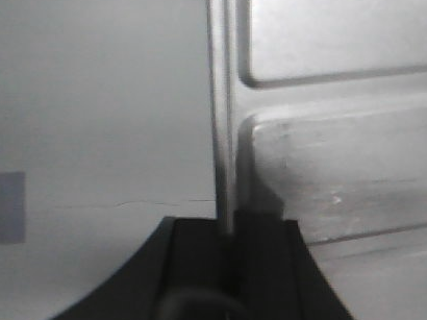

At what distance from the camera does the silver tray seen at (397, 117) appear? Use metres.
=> 0.143
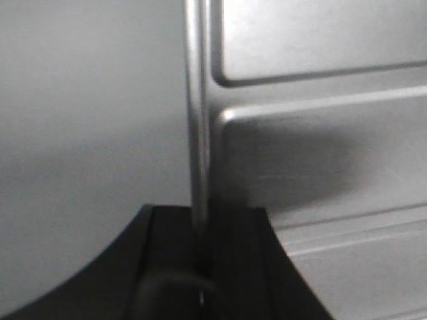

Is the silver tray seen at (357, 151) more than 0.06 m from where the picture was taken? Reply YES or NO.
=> YES
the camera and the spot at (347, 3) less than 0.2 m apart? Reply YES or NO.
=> YES
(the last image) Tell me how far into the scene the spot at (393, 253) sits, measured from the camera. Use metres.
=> 0.154
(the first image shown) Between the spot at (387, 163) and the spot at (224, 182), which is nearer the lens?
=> spot at (224, 182)
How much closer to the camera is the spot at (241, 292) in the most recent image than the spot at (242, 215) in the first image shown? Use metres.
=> 0.035
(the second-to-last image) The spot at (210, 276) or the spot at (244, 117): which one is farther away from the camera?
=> spot at (244, 117)
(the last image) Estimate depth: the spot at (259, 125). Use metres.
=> 0.122
